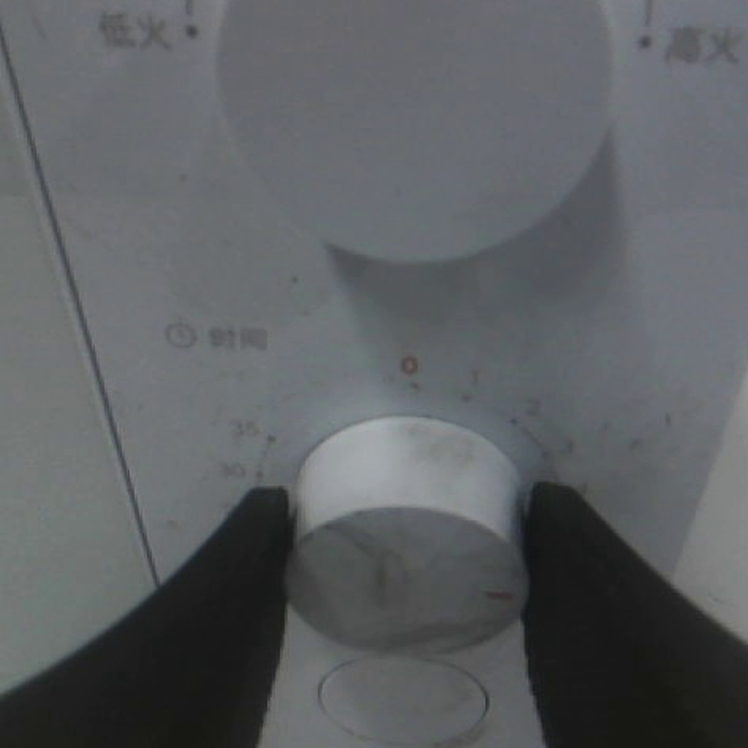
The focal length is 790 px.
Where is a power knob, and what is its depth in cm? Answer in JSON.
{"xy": [415, 114], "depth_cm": 7.3}
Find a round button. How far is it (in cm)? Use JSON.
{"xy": [400, 696], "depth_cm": 16.5}
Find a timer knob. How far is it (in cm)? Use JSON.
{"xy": [400, 543], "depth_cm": 11.0}
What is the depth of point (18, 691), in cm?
6.7
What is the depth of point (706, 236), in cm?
9.8
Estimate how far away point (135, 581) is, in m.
0.148
